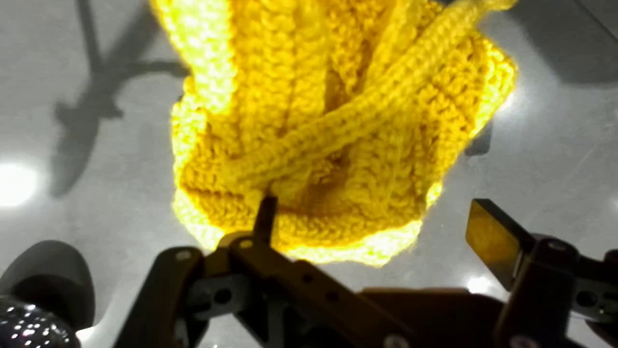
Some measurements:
Question: Measure the straight-line distance from the cloth at (x=299, y=125) to the spot at (x=594, y=281).
[1] 11.2 centimetres [2] 21.2 centimetres
Answer: [1] 11.2 centimetres

Question: Measure the straight-line distance from the spot at (x=463, y=91) to the spot at (x=70, y=185).
[1] 9.8 centimetres [2] 21.2 centimetres [3] 2.1 centimetres [4] 4.5 centimetres
Answer: [2] 21.2 centimetres

Question: Measure the straight-line distance from the spot at (x=526, y=168) to the spot at (x=159, y=105).
[1] 22.7 centimetres [2] 37.7 centimetres [3] 104.2 centimetres [4] 62.7 centimetres
Answer: [1] 22.7 centimetres

